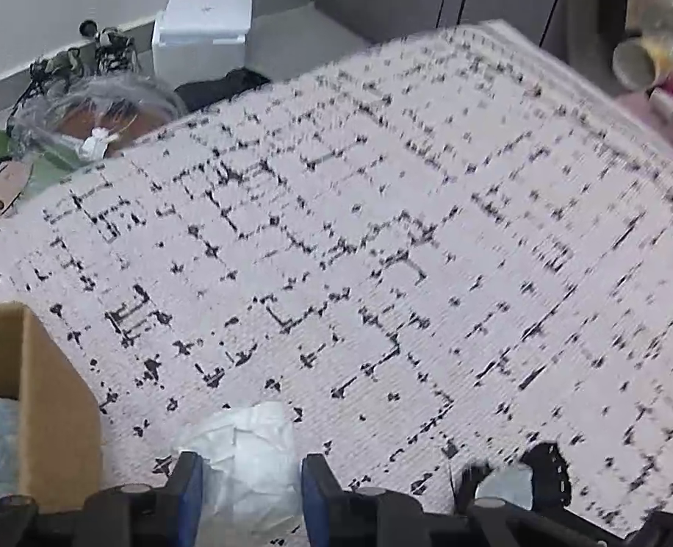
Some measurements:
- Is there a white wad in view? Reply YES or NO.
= YES
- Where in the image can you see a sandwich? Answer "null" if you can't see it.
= null
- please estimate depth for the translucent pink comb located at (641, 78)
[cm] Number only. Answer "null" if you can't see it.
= null
